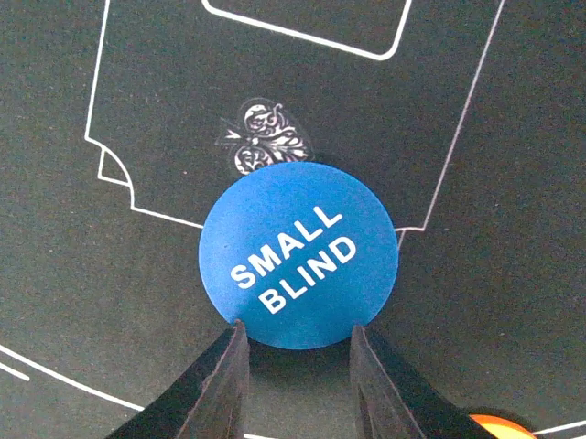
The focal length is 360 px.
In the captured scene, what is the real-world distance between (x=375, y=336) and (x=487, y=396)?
4.5 centimetres

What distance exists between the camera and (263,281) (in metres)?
0.088

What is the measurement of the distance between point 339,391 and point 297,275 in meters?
0.038

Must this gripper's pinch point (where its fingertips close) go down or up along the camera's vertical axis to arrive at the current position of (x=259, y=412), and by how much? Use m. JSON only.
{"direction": "down", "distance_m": 0.022}

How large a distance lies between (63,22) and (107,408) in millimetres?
102

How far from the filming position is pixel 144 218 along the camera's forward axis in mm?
91

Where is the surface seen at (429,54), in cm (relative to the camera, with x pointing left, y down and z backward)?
(-3.2, -3.8, -8.2)

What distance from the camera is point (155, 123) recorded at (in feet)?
0.282

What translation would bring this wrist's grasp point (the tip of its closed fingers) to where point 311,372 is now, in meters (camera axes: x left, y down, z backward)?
(-0.003, 0.009, -0.003)

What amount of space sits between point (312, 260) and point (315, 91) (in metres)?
0.040

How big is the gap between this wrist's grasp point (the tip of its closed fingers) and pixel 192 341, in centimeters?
2.9

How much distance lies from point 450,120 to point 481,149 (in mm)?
11

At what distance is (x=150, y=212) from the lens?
0.297 feet

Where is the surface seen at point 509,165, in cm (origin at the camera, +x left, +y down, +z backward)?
(-5.4, -1.3, -8.6)

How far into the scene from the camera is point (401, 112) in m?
0.084

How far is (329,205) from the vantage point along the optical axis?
0.084 meters

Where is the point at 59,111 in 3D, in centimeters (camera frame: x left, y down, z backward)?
(5.6, -2.7, -8.6)

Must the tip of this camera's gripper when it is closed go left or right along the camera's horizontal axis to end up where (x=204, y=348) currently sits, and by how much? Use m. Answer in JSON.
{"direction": "left", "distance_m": 0.026}

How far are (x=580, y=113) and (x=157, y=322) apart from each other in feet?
0.386

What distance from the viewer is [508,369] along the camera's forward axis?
0.318 ft

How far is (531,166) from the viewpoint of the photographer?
86 millimetres

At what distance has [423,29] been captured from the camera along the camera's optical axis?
81 mm
